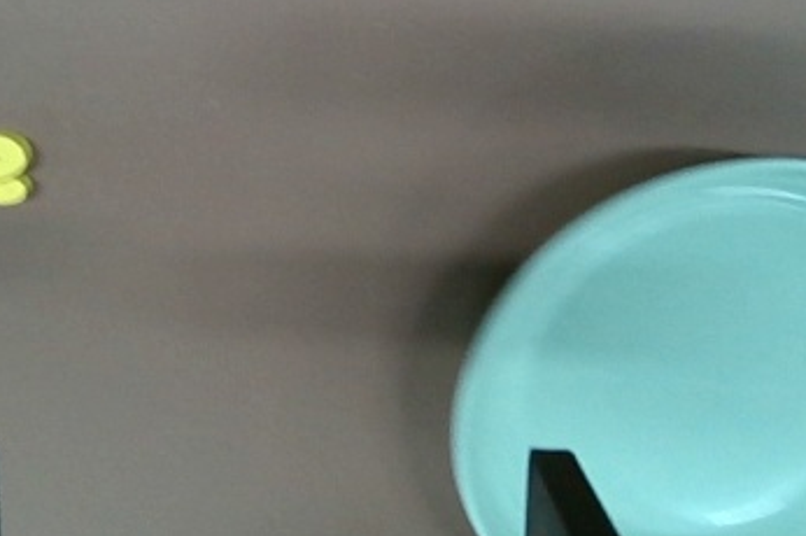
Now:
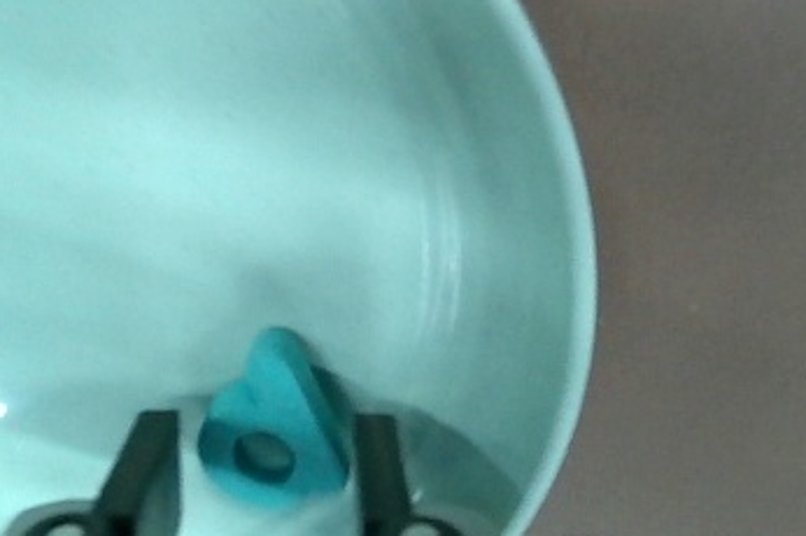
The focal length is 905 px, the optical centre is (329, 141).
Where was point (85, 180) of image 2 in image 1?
[766, 340]
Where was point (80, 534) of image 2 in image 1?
on the gripper
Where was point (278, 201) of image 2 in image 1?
out of view
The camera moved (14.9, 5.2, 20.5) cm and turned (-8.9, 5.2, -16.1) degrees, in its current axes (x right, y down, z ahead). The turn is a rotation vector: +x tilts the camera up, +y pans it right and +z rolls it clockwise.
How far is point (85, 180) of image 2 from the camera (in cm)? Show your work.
Same point in image 1: (766, 340)
Lens distortion: small
Corrected for the turn = (766, 340) rotated by (8.9, -5.2, 16.1) degrees = (611, 288)
Disparity in x = 611 - 85 = 526 px
Pixels from centre = 611 - 329 = 282 px
Depth = (focal length * move right - pixels from centre * move ahead) / disparity = (905 * 14.9 - 282 * 20.5) / 526 = (13484.5 - 5781) / 526 = 7703.5 / 526 = 14.6 cm
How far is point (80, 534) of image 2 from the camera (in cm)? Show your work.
Same point in image 1: it moves with the camera, so can't triangulate
Depth by eye ≈ 11.8 cm
